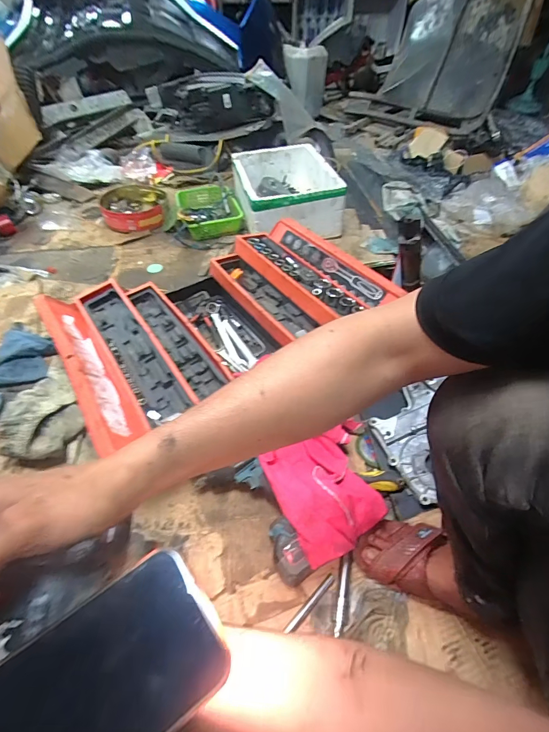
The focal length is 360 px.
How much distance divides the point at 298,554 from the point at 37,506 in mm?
445

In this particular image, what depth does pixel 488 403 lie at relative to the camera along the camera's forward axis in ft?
0.938

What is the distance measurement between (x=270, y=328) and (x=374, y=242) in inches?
24.65

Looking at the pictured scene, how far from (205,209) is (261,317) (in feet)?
2.478

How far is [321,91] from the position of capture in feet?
7.567

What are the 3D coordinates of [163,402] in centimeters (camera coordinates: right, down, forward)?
(-20.0, 6.5, 64.7)

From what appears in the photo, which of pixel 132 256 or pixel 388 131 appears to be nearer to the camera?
pixel 132 256

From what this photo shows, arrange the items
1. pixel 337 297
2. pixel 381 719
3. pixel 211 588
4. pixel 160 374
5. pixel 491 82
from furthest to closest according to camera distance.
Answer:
pixel 491 82 → pixel 337 297 → pixel 160 374 → pixel 211 588 → pixel 381 719

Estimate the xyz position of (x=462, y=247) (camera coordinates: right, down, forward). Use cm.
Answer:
(66.1, -41.7, 126.5)

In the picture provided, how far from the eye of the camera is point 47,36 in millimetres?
1950

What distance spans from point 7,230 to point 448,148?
1909mm

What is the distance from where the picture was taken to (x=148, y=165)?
1.640m

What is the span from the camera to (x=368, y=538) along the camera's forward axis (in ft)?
2.027

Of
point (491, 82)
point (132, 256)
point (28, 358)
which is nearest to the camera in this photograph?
point (28, 358)

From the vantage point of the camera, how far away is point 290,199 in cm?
111.5

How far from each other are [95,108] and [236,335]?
156.5 cm

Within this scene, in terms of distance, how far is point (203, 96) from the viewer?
1.641m

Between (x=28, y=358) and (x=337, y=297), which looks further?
(x=28, y=358)

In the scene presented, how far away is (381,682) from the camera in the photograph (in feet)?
0.874

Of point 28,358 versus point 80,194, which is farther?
point 80,194

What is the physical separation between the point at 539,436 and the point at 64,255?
1.429 meters

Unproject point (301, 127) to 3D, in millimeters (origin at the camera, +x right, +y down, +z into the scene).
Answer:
(142, -1254, 1884)

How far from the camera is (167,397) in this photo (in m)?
0.654
